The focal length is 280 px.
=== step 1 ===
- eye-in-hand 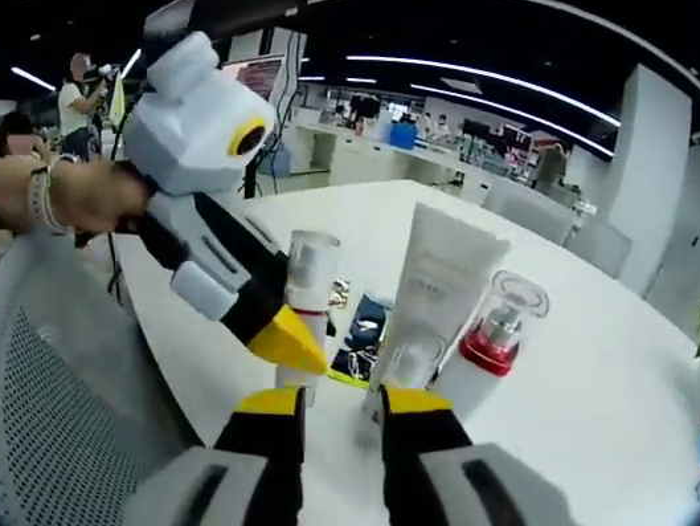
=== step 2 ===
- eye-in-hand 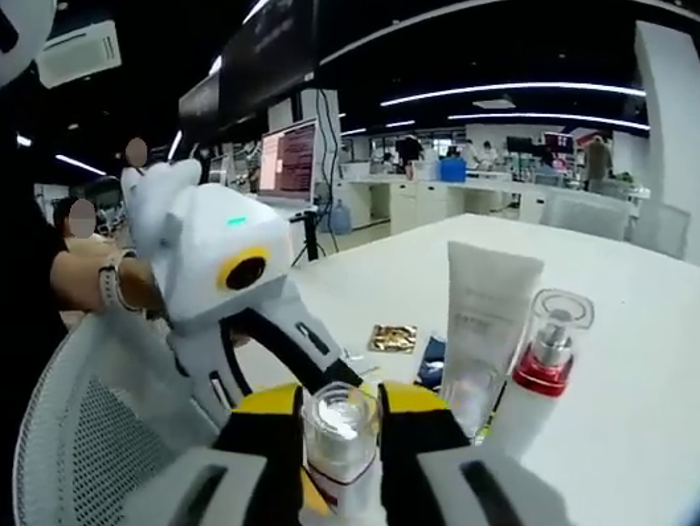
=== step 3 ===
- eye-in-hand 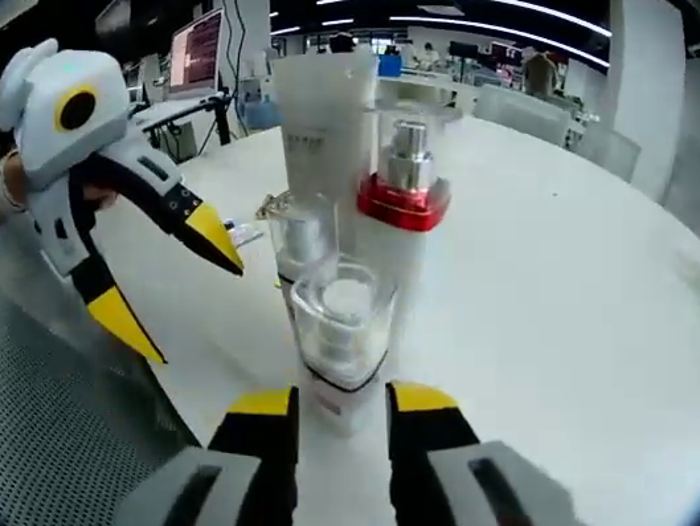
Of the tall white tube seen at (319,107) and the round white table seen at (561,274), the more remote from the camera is the round white table.
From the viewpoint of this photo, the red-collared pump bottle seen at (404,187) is 11 cm away.
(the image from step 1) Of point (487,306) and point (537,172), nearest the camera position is point (487,306).
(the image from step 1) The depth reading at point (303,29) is 372 cm.
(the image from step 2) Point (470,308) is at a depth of 16 cm.
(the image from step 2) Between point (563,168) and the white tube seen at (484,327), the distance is 497 cm.
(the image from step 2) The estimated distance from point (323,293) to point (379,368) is 24 cm.
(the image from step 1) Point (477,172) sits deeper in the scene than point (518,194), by 110 cm.
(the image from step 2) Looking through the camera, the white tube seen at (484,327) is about 15 cm away.
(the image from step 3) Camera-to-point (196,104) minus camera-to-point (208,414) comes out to 34 cm.
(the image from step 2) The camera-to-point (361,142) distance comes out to 525 cm.
